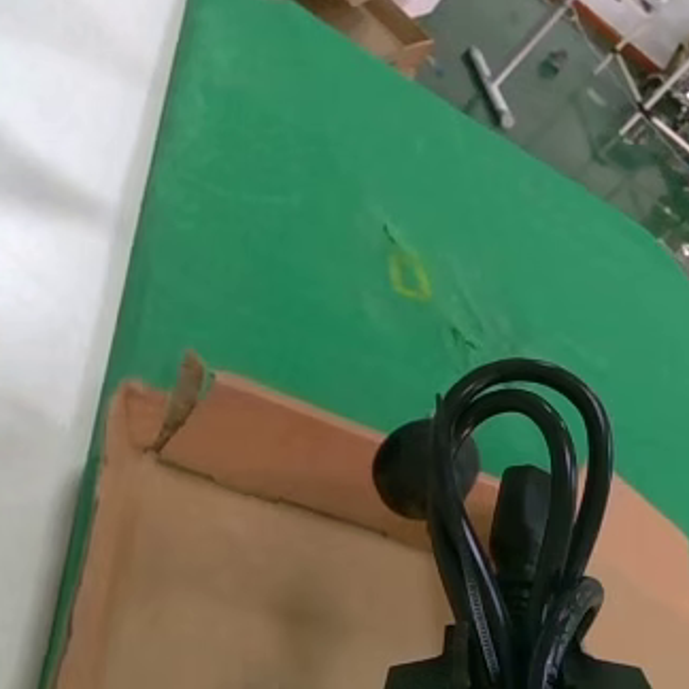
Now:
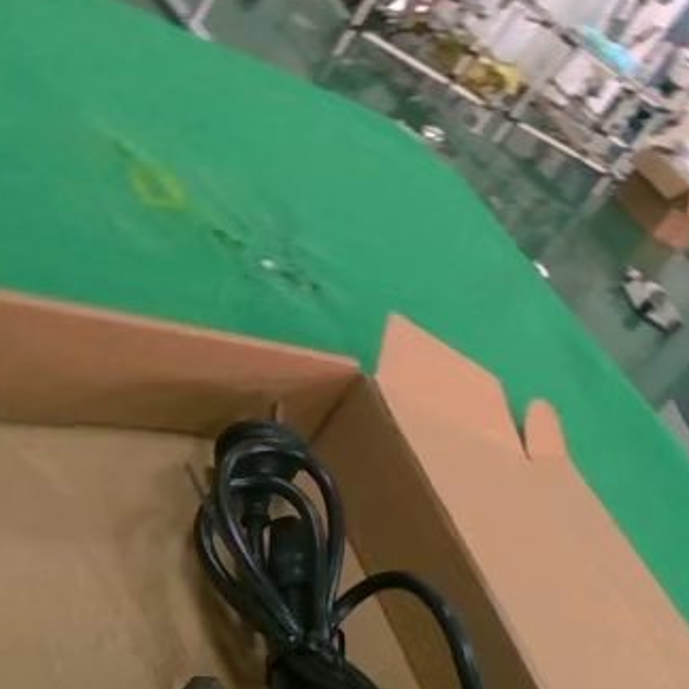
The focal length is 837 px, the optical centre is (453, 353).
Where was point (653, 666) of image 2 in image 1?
out of view
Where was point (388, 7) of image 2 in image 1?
[682, 95]
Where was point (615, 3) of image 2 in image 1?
out of view
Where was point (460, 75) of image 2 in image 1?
out of view
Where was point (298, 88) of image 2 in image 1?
[566, 190]
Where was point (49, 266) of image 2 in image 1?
[298, 342]
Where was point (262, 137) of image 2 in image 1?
[519, 237]
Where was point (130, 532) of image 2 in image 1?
[298, 615]
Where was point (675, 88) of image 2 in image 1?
out of view
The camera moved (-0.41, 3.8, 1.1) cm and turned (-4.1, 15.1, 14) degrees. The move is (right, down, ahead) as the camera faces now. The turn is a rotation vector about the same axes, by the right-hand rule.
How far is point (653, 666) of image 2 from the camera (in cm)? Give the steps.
In image 1: out of view, so can't triangulate
Depth ~ 42.8 cm
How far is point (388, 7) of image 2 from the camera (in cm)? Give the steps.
In image 1: (682, 95)
Lens distortion: small
Corrected for the turn = (682, 95) rotated by (4.1, -15.1, -14) degrees = (385, 14)
Shift in y = 14 - 7 = 7 px, too small to triangulate
Depth ~ 456.0 cm
